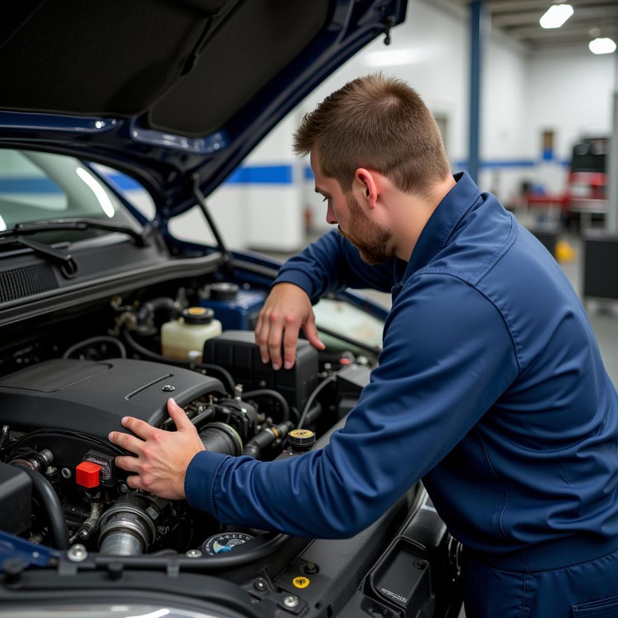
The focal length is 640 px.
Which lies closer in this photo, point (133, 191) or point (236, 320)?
point (236, 320)

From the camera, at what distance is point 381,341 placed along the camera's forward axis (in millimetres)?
2412

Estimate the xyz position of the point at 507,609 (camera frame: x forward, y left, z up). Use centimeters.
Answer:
(115, -36, -54)

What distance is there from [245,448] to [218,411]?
0.34ft

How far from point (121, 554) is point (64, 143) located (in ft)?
3.95

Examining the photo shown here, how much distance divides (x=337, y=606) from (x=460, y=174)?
849 millimetres

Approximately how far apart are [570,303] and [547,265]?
8cm

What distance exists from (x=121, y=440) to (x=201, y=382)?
0.92 ft

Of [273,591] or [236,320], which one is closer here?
[273,591]

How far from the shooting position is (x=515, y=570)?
1.14 metres

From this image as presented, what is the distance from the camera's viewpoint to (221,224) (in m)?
8.33

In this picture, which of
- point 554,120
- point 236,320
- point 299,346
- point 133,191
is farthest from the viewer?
point 554,120

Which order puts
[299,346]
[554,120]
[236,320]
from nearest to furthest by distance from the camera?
[299,346] → [236,320] → [554,120]

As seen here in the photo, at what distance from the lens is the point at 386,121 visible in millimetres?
1168

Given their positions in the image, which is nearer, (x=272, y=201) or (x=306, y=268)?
(x=306, y=268)

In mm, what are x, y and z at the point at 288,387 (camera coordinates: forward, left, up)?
(1625, 53, -200)

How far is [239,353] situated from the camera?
1.65 meters

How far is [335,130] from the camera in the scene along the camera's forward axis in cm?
119

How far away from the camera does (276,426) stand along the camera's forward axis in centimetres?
149

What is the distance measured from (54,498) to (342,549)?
0.51m

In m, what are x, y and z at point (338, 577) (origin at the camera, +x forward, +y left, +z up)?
(1.09, -0.05, -0.46)

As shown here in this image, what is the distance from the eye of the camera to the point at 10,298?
148 centimetres

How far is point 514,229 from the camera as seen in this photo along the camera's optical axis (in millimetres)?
1186
